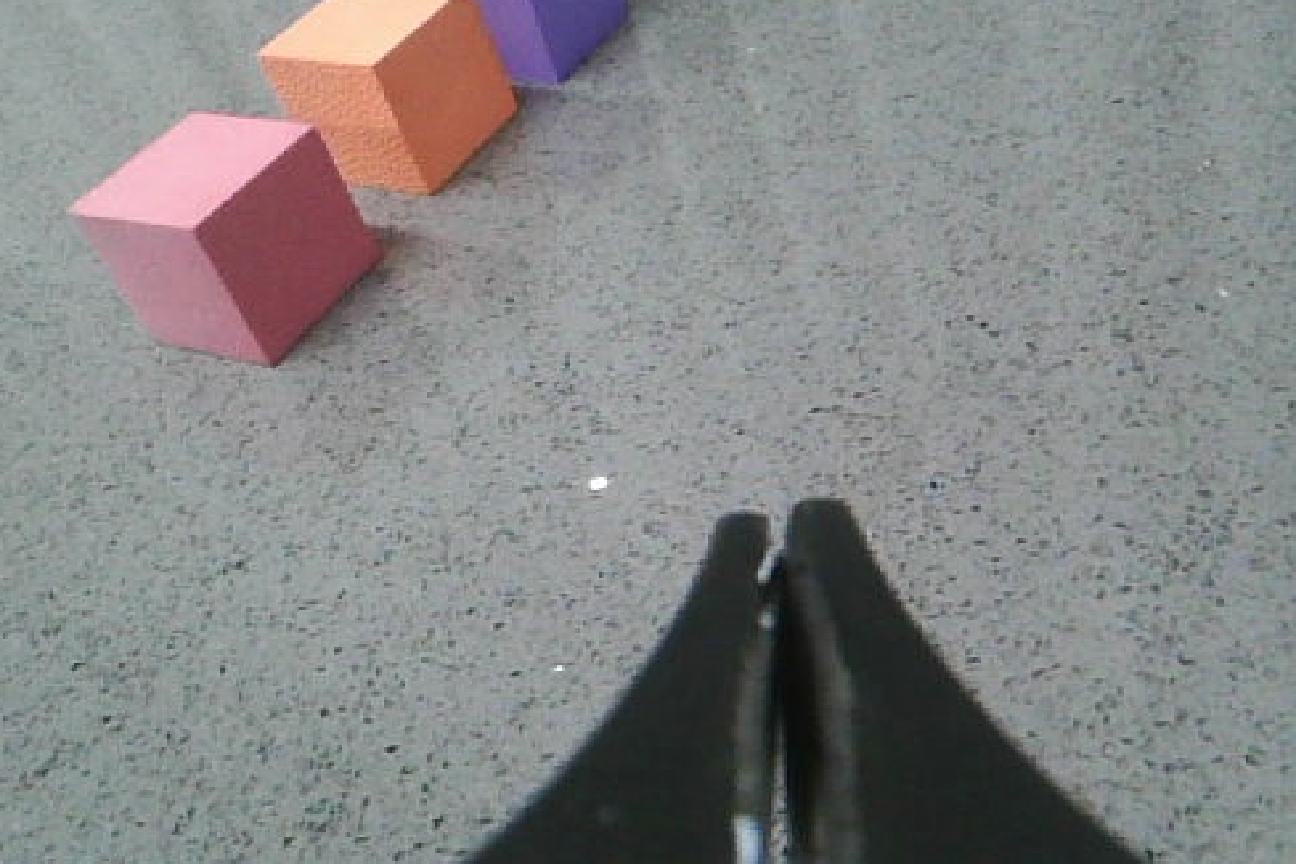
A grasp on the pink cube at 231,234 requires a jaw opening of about 0.084 m.
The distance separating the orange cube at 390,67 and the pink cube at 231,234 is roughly 0.092 m.
